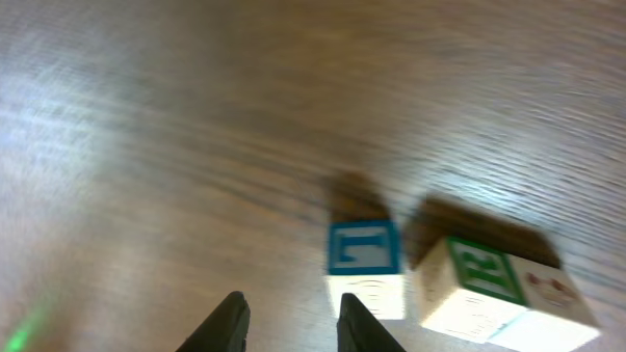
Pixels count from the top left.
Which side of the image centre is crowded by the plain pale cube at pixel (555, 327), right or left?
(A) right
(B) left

A

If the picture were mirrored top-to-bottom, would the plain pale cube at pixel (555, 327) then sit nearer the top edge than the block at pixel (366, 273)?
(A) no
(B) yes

B

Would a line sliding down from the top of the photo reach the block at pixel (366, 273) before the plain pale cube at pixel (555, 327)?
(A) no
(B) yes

B

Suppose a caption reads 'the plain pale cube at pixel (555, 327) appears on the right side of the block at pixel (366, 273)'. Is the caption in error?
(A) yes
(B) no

B

